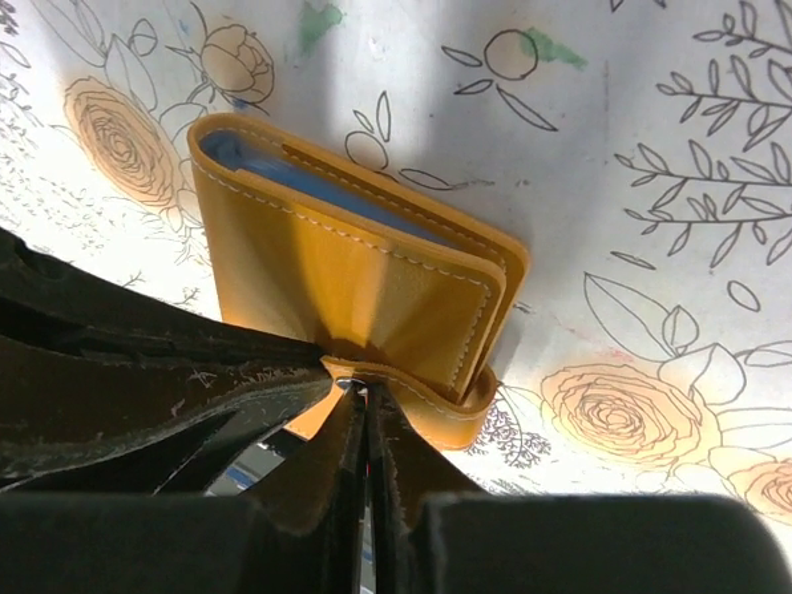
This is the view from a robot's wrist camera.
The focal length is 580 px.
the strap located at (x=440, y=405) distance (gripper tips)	2.0 centimetres
